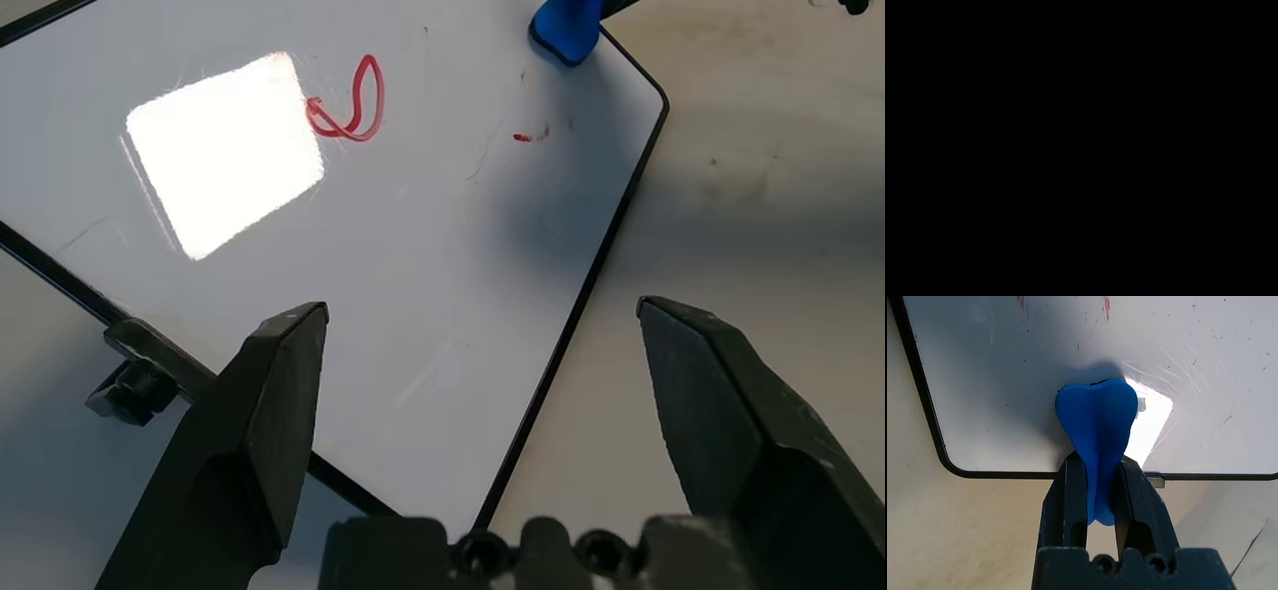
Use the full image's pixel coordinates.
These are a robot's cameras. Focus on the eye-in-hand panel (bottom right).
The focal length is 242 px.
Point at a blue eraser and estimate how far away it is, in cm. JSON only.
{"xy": [1097, 415], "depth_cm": 10.2}
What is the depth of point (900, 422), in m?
0.111
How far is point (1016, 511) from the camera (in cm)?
15.6
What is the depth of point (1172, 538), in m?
0.075
